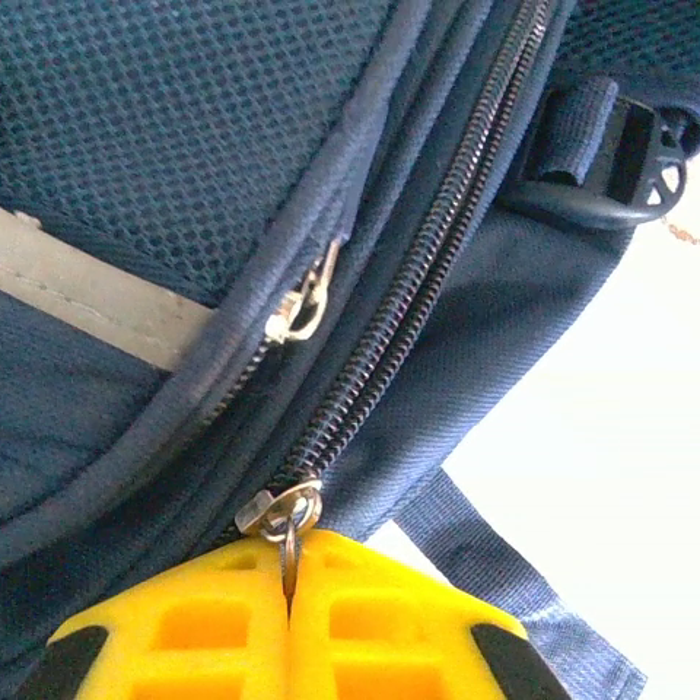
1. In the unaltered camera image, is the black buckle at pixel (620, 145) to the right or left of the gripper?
right
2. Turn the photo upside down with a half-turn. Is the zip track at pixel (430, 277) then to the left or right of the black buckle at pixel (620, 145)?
right
